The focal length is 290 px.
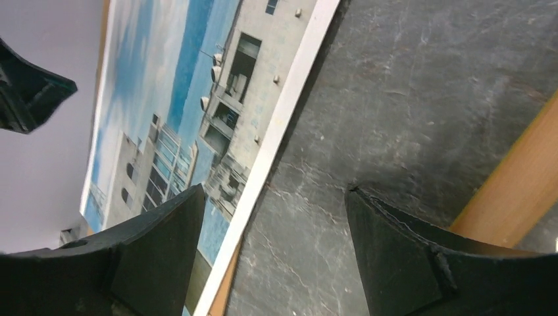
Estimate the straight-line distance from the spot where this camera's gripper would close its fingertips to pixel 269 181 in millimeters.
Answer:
45

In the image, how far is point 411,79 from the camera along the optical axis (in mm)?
133

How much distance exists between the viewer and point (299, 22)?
167mm

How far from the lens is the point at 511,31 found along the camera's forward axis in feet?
0.358

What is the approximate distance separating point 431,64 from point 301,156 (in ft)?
0.276

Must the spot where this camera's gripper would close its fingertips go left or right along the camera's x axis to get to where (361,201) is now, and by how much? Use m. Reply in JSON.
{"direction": "right", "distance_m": 0.037}

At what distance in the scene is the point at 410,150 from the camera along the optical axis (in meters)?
0.135

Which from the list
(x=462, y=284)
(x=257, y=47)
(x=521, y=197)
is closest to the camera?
(x=462, y=284)

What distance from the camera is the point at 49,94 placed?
0.932 feet

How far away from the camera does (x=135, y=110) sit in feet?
1.024

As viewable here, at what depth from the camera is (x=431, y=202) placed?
0.429ft

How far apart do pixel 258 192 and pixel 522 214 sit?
0.140 m

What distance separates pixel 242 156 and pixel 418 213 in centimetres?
11.9

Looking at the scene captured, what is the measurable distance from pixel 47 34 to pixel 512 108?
0.525 metres

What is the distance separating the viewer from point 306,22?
16.4cm

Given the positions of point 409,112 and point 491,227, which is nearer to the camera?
point 491,227

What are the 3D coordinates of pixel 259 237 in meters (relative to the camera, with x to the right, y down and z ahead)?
(-0.013, 0.056, 0.203)

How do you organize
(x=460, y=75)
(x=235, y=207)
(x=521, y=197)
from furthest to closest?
(x=235, y=207) → (x=460, y=75) → (x=521, y=197)

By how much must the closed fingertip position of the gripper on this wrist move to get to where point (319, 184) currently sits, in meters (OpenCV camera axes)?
(0.026, -0.002, 0.020)

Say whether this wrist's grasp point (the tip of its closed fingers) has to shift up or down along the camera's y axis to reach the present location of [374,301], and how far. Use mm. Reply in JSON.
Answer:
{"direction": "down", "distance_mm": 37}

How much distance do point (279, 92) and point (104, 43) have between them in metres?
0.301

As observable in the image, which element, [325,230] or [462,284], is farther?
[325,230]

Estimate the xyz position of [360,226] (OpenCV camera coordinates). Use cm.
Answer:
(3.6, 3.0, 12.4)

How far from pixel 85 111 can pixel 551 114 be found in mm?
564

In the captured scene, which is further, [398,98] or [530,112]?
[398,98]

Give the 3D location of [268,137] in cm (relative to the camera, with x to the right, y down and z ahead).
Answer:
(-0.6, -1.4, 18.8)

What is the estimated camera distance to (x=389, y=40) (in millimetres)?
138
